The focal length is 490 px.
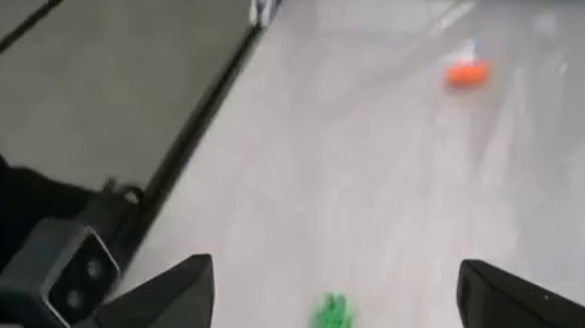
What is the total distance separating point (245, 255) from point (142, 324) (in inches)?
8.69

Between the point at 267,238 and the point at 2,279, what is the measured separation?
14.1cm

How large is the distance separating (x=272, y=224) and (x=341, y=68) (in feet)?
0.55

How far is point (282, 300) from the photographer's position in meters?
0.27

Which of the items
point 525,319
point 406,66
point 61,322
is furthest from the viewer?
point 406,66

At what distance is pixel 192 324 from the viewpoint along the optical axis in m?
0.09

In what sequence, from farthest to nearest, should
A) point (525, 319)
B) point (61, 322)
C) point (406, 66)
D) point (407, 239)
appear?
point (406, 66), point (407, 239), point (61, 322), point (525, 319)

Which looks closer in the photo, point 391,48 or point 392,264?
point 392,264

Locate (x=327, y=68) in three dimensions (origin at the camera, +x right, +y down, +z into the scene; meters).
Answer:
(0.029, -0.079, 0.415)

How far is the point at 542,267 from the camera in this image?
27.9 cm

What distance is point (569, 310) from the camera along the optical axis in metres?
0.08

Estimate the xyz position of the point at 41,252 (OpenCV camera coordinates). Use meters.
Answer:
(-0.121, 0.043, 0.234)

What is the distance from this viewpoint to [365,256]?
0.29 m

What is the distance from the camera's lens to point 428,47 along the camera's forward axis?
43.1 centimetres

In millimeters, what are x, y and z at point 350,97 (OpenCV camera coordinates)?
(45, -52, 388)

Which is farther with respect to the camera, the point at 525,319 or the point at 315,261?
the point at 315,261

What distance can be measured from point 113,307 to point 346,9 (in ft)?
1.45

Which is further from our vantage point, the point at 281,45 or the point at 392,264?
the point at 281,45

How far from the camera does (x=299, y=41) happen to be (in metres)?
0.44

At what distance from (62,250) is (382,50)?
0.30m

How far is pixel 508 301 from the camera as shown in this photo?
0.08m

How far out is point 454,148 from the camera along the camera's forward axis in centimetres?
34.9

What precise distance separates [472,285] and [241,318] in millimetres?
180
